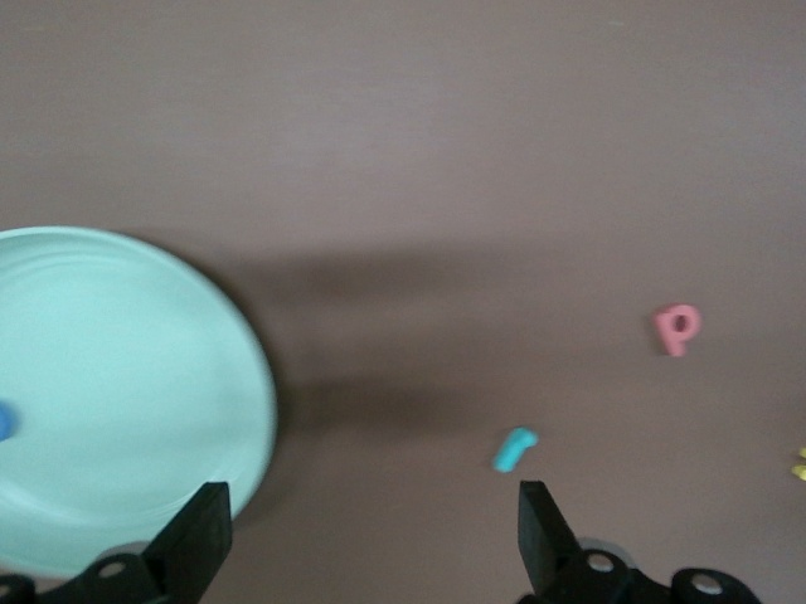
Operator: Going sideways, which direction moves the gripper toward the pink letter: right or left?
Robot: right
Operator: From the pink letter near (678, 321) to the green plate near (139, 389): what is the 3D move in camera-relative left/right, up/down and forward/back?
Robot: 330 millimetres left, 38 millimetres down and 36 millimetres back
